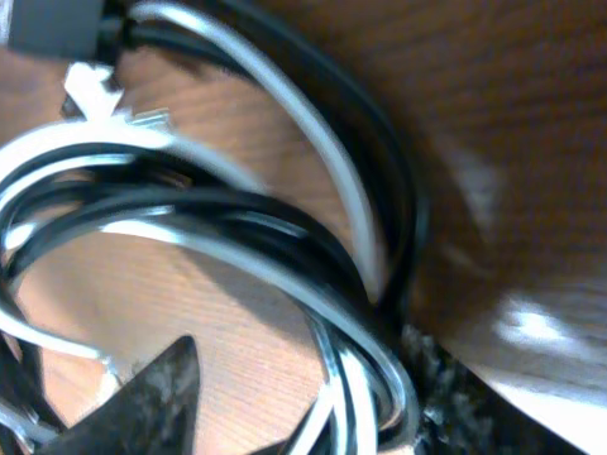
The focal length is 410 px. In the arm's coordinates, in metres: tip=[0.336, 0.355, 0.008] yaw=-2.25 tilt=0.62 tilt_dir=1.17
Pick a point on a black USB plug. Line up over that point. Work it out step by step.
Black USB plug: pixel (42, 27)
Spot straight below the gripper: (332, 328)
Error right in the picture ~ -0.068 m
Error up in the picture ~ 0.068 m
Picture right, in the arm's axes = (cos(yaw), sin(yaw)) = (cos(-2.25), sin(-2.25)) = (-0.628, -0.778)
Picture up, in the arm's axes = (-sin(yaw), cos(yaw)) = (0.778, -0.628)
Move = error right * picture right + error up * picture up = -0.068 * (-0.628, -0.778) + 0.068 * (0.778, -0.628) = (0.096, 0.010) m
Goal = tip + move = (0.336, 0.355) + (0.096, 0.010) = (0.432, 0.365) m
Length of the move = sqrt(0.096**2 + 0.010**2) = 0.097 m
Already lined up (within 0.02 m)? 0.097 >= 0.02, so no
